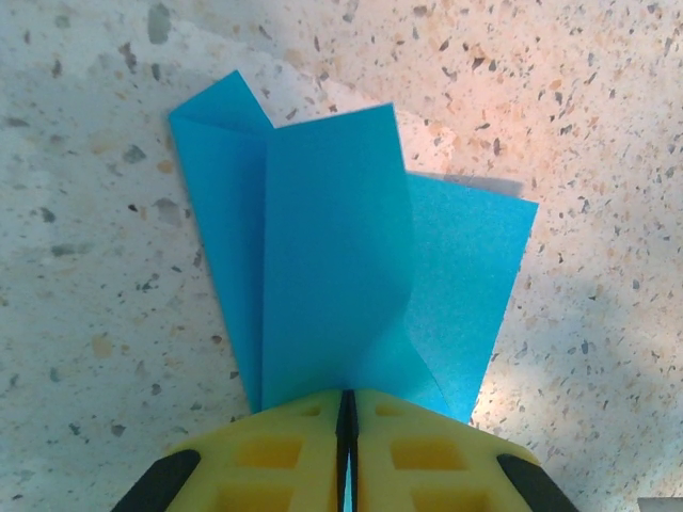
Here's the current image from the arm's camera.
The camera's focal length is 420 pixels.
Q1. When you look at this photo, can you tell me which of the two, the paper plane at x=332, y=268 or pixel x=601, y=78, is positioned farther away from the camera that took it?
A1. Pixel x=601, y=78.

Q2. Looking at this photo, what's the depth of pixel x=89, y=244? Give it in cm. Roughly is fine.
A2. 7 cm.

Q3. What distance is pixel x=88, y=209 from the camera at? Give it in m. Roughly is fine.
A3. 0.06 m.

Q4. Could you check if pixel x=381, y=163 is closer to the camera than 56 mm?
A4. No.

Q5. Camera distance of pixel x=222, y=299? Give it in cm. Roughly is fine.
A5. 8 cm.

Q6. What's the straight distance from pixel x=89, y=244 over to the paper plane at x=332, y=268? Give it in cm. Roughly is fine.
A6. 4 cm.

